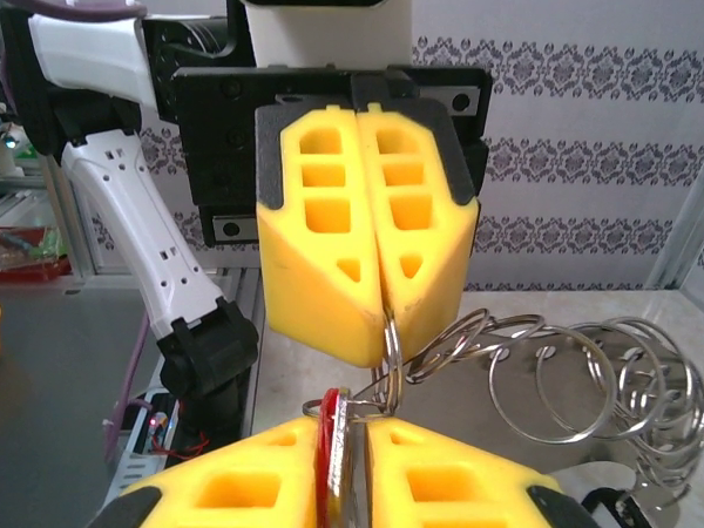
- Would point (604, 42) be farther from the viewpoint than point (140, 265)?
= Yes
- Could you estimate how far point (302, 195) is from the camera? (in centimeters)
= 10.3
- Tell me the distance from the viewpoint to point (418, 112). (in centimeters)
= 12.3
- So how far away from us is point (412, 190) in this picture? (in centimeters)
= 10.6
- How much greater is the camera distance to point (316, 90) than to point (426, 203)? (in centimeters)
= 3.1
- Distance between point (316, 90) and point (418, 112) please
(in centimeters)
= 3.4
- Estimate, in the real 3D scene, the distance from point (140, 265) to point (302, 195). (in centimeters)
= 36.4
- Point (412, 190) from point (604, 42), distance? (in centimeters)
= 69.9
